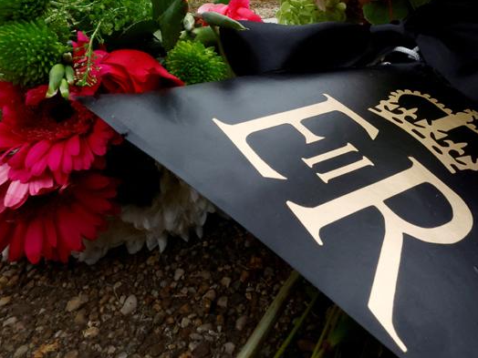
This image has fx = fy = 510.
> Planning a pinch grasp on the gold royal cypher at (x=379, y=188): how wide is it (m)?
0.109
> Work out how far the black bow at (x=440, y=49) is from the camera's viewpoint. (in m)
0.257
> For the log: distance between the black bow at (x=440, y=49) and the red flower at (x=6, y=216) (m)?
0.248
